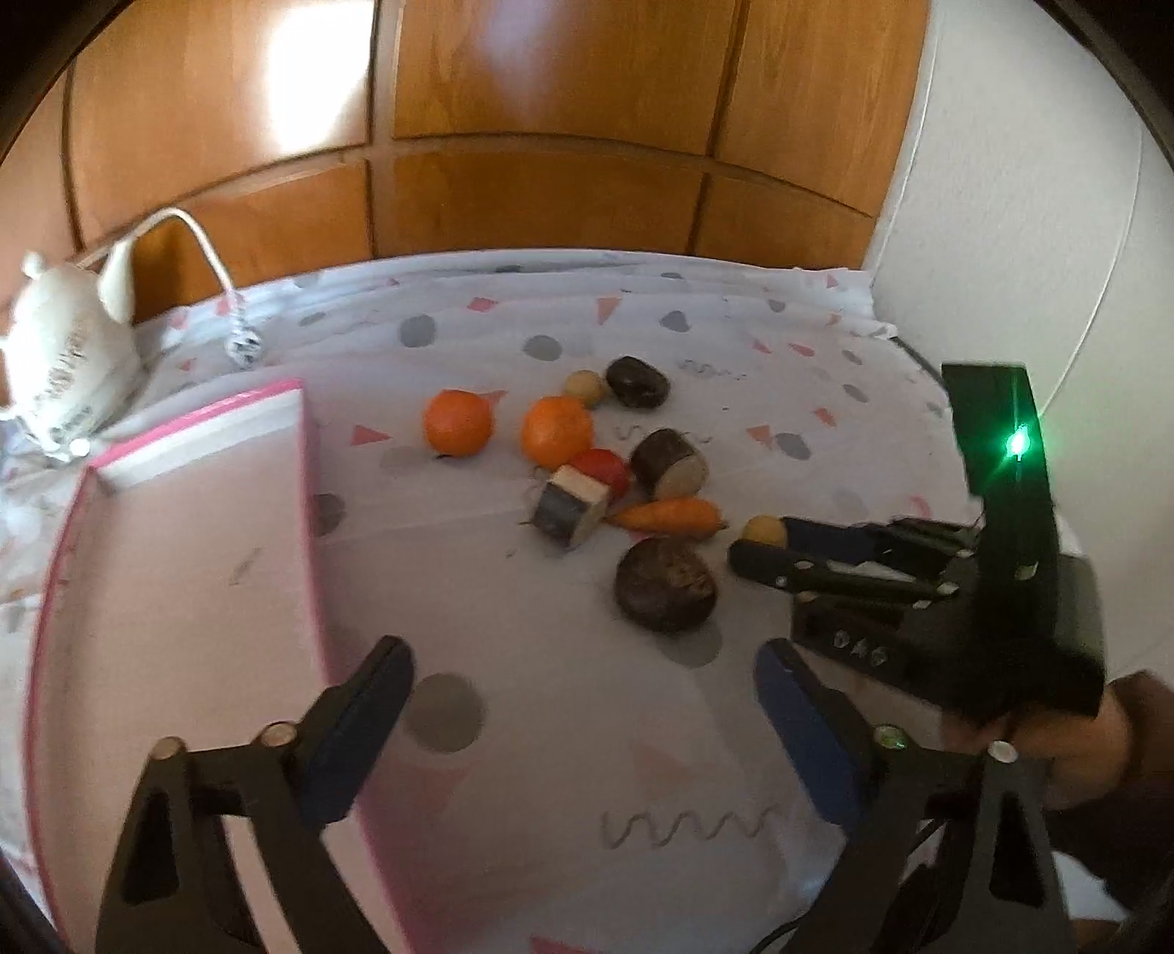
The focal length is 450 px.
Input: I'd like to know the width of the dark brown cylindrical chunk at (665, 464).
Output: 1.5 inches.
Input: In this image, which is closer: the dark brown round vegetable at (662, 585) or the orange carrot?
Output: The dark brown round vegetable.
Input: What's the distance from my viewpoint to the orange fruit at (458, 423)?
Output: 8.8 inches.
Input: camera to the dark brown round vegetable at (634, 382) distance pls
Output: 11.1 inches.
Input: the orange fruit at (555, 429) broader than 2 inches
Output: No.
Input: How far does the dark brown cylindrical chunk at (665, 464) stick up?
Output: 1.1 inches.
